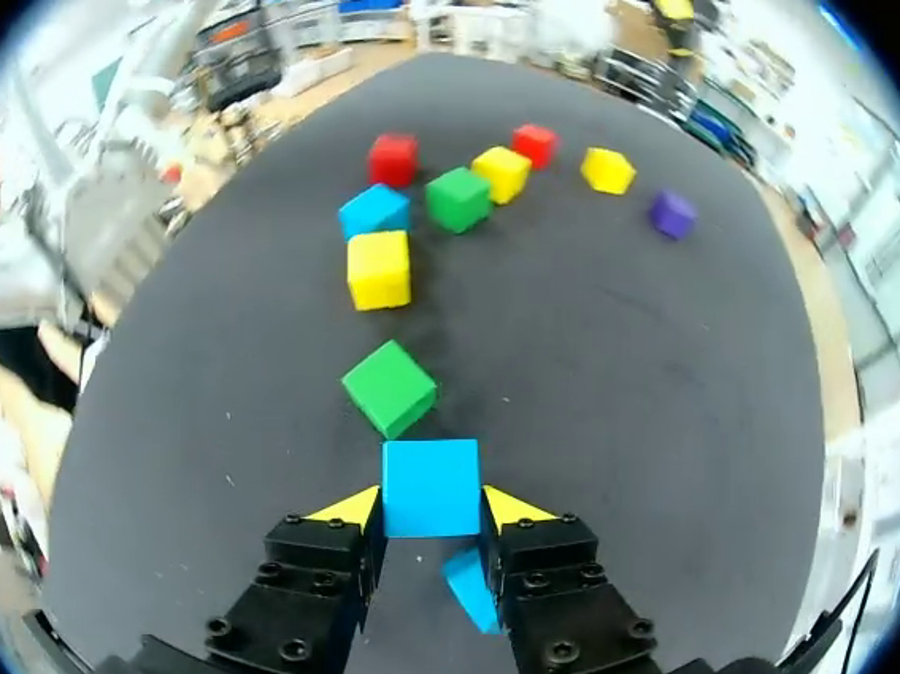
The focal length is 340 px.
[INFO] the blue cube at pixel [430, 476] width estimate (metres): 0.032
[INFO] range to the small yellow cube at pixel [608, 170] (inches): 9.0
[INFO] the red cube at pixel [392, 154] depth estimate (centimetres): 20.6
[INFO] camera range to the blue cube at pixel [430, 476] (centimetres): 10.5
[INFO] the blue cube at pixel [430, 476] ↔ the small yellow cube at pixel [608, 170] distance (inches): 11.2
